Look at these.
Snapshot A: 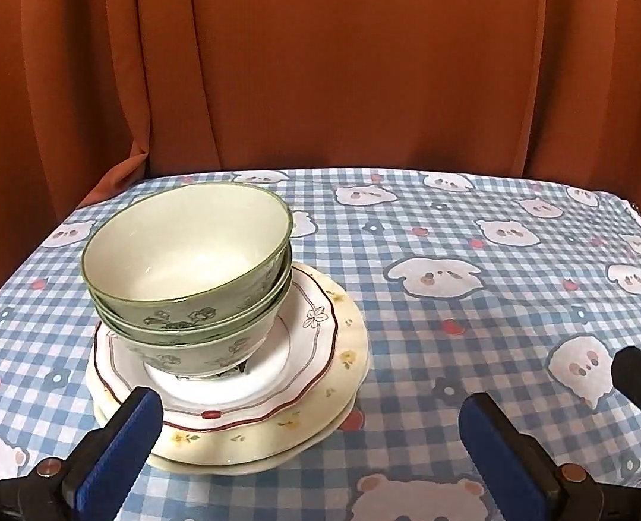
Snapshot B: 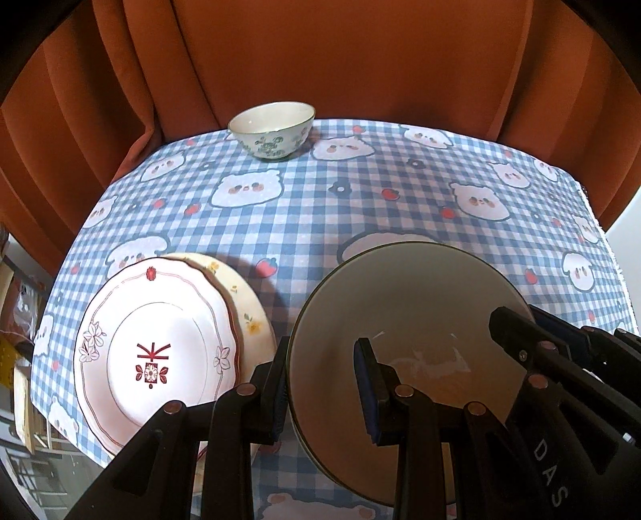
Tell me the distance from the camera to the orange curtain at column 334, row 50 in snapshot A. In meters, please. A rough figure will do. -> 0.53 m.
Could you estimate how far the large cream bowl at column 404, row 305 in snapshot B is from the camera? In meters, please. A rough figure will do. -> 0.14 m.
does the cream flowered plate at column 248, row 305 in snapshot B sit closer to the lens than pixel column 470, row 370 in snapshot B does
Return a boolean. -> False
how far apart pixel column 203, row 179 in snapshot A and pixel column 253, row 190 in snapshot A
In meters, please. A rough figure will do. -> 0.43 m.
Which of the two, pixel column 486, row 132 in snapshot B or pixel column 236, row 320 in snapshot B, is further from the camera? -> Pixel column 486, row 132 in snapshot B.
